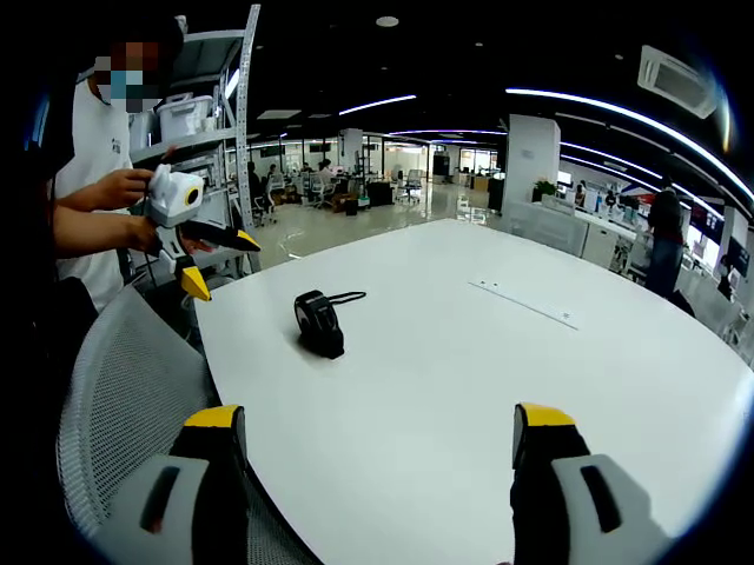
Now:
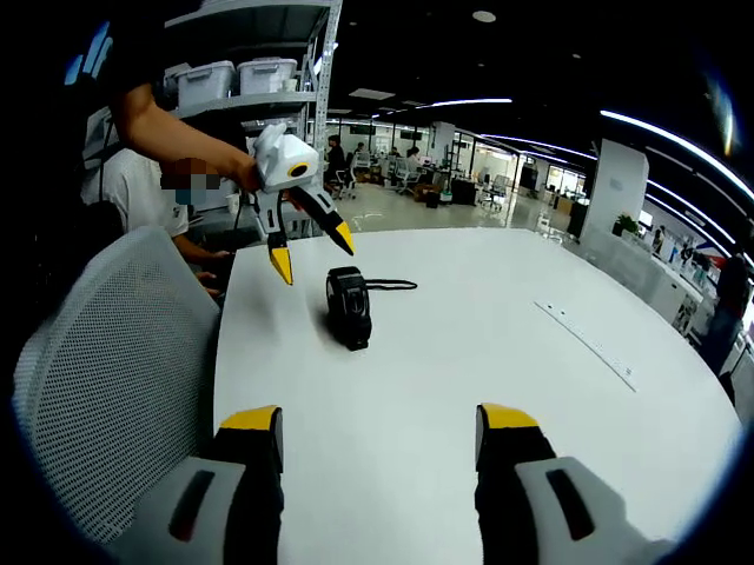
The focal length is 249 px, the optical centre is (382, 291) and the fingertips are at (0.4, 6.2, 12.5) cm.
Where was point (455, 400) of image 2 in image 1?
[435, 389]
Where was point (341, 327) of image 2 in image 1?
[317, 343]
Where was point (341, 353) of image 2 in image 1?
[323, 365]
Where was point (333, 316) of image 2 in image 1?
[307, 334]
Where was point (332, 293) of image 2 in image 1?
[304, 316]
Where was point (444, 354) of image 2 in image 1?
[408, 344]
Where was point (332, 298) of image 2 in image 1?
[304, 320]
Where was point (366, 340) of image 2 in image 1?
[342, 348]
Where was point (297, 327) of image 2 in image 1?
[277, 352]
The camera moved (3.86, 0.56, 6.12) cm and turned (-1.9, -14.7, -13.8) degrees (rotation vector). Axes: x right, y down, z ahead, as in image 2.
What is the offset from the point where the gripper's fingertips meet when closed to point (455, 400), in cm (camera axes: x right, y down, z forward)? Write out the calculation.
Same point in image 1: (435, 389)
Lens distortion: too large to triangulate
Depth by eye ≈ 25.8 cm
Right of the camera ≈ 8.4 cm
Down from the camera ≈ 12.6 cm
From the fingertips = (right, down, depth) - fingertips = (8.4, 12.6, 25.8) - (0.4, 6.2, 12.5) = (8.0, 6.4, 13.3) cm
Would the fingertips close on that exact spot? no
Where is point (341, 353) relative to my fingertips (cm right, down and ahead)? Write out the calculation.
Same point in image 1: (323, 365)
Lens distortion: small
With the camera's turn undone = (323, 365) rotated by (1.9, 14.7, 13.8) degrees = (373, 346)
Disparity in x = 373 - 341 = 32 px
Pixels from centre = 373 - 382 = -9 px
Depth = (focal length · move right - pixels from centre · move ahead) / disparity = (249 · 3.86 - (-9) · 6.12) / 32 = (961.14 - (-55.08)) / 32 = 1016.22 / 32 = 31.8 cm
Right of the camera ≈ -5.4 cm
Down from the camera ≈ 8.3 cm
From the fingertips = (right, down, depth) - fingertips = (-5.4, 8.3, 31.8) - (0.4, 6.2, 12.5) = (-5.8, 2.1, 19.3) cm
Would the fingertips close on that exact spot? no
